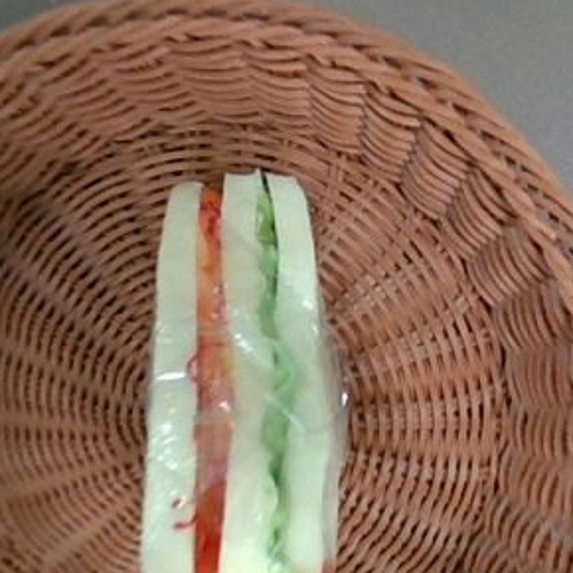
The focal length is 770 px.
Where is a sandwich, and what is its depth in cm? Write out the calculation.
Position in the image: (245, 413)
Opposite edges: (148, 413), (343, 425)
Apparent size = √((343 - 148)² + (425 - 413)²) = 195 px
Actual size ≈ 5.4 cm
Depth = focal length × actual size / apparent size = 770 × 5.4 / 195 = 21.3 cm
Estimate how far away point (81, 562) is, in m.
0.315
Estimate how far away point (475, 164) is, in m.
0.231
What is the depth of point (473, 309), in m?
0.276
